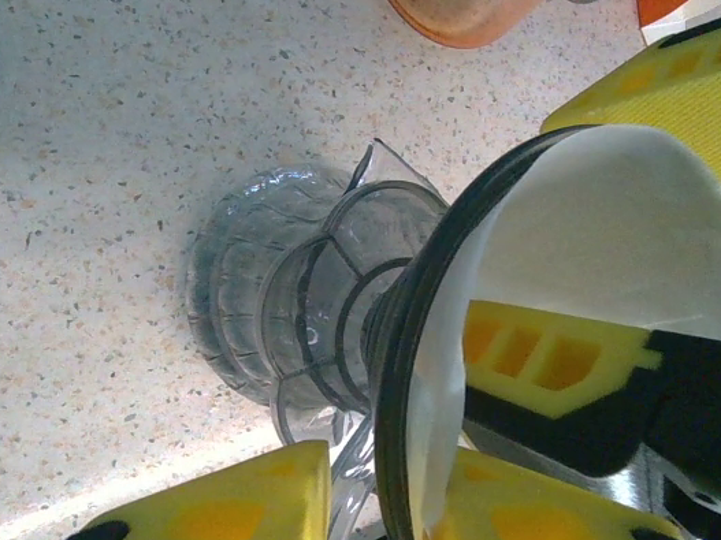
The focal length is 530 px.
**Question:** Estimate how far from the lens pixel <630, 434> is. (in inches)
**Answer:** 2.9 inches

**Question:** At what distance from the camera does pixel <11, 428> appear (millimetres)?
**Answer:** 205 millimetres

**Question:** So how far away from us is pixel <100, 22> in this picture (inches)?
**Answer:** 8.3 inches

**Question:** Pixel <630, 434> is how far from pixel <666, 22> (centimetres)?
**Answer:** 39.1 centimetres

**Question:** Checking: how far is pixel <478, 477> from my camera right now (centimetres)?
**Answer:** 7.5 centimetres

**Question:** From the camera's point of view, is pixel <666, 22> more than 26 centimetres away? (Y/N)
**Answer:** Y

